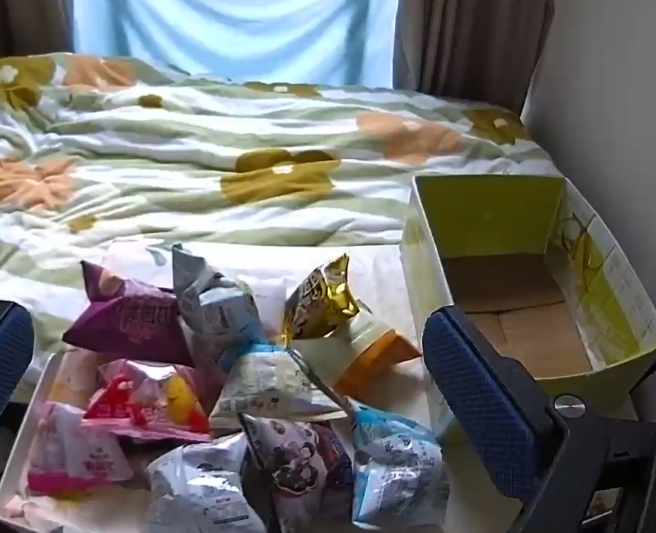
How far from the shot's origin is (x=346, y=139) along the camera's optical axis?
1.25m

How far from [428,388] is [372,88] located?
4.469 ft

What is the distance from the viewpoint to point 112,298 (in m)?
0.46

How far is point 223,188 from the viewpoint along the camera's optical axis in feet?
3.54

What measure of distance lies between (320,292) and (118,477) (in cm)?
29.2

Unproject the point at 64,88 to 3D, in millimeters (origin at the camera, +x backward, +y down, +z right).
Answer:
(-1176, -534, -807)

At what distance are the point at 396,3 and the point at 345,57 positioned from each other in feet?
0.95

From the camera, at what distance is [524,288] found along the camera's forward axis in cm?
66.3

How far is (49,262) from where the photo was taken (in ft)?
2.78

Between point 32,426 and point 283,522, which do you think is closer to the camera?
point 283,522

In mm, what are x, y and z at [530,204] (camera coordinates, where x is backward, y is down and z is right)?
(-662, -81, 316)

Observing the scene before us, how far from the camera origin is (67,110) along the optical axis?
1166 mm

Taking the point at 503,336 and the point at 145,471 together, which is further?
the point at 503,336

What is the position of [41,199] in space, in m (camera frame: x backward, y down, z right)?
(-0.959, -0.145, -0.692)

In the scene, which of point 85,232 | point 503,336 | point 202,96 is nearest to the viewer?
point 503,336

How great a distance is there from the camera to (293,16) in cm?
150.3

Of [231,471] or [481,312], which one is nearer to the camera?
[231,471]

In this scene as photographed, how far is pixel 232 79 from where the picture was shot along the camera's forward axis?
161.2cm

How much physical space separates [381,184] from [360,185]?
2.16 inches

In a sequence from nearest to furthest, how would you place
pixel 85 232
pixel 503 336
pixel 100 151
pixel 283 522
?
pixel 283 522, pixel 503 336, pixel 85 232, pixel 100 151

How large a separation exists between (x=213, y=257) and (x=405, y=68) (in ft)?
3.95

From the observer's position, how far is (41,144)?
42.66 inches

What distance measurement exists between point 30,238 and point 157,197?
320 mm
